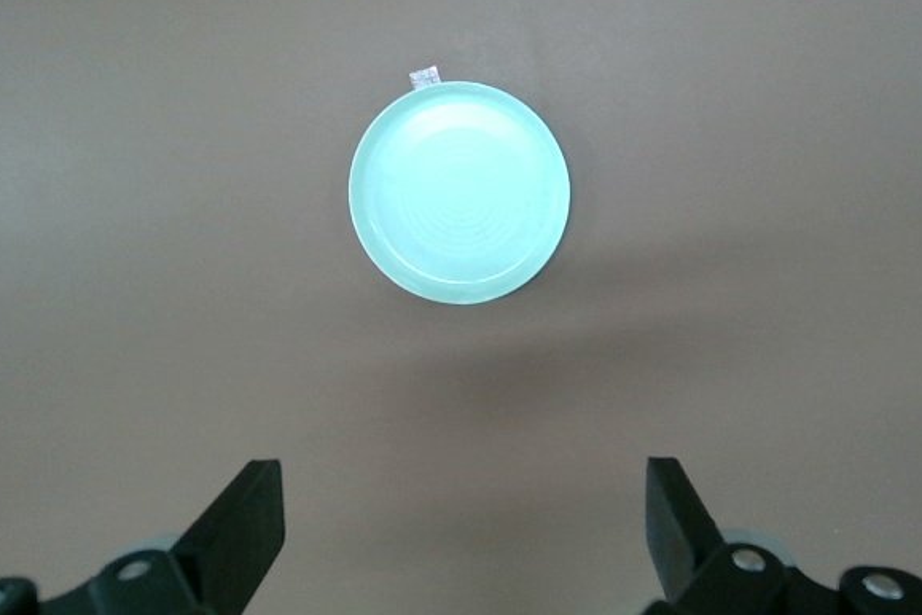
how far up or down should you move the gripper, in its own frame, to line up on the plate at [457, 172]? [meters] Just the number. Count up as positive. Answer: +0.087
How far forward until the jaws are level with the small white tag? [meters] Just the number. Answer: 0.368
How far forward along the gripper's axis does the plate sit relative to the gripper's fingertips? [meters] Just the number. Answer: 0.366
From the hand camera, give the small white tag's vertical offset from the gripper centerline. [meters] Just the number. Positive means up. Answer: +0.166
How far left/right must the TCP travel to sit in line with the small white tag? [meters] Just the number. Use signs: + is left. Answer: +0.055
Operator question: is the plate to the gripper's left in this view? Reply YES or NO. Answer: YES
